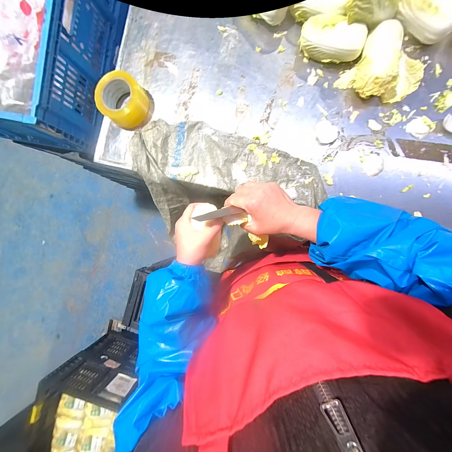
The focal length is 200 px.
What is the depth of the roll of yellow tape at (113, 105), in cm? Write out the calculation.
Edges: (123, 70), (123, 129)
True span ~ 15.2 cm
Span in the image = 129 - 70 = 59 px
Distance = focal length * true span / span in the image = 200 * 15.2 / 59 = 51.5 cm
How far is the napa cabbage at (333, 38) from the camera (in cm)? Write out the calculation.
Edges: (299, 38), (366, 38)
True span ~ 15.2 cm
Span in the image = 366 - 299 = 67 px
Distance = focal length * true span / span in the image = 200 * 15.2 / 67 = 45.4 cm
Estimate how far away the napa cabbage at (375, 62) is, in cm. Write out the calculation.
Edges: (395, 19), (344, 89)
True span ~ 18.9 cm
Span in the image = sqrt((395 - 344)**2 + (89 - 19)**2) = 87 px
Distance = focal length * true span / span in the image = 200 * 18.9 / 87 = 43.4 cm
